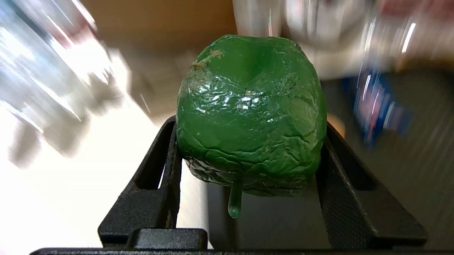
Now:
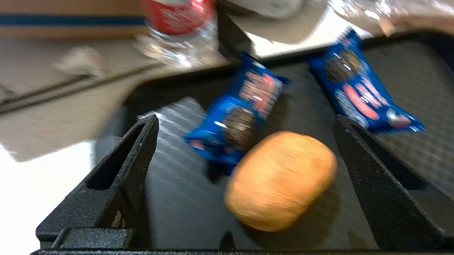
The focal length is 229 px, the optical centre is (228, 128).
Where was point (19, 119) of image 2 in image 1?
[158, 101]
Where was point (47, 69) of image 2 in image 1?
[171, 72]
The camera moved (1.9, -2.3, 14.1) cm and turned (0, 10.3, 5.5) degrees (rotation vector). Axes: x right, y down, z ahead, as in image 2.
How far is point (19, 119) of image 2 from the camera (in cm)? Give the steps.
Same point in image 1: (158, 101)
Lens distortion: small
With the camera's turn undone = (158, 101) rotated by (0, -10.3, -5.5) degrees = (107, 108)
Shift in x = 107 − 19 = 88 px
Pixels from centre = 107 − 228 = -121 px
Depth = (focal length × move right − pixels from centre × move ahead) ÷ shift = (229 × 1.9 − (-121) × 14.1) ÷ 88 = (435.1 − (-1706.1)) ÷ 88 = 2141.2 ÷ 88 = 24.3 cm
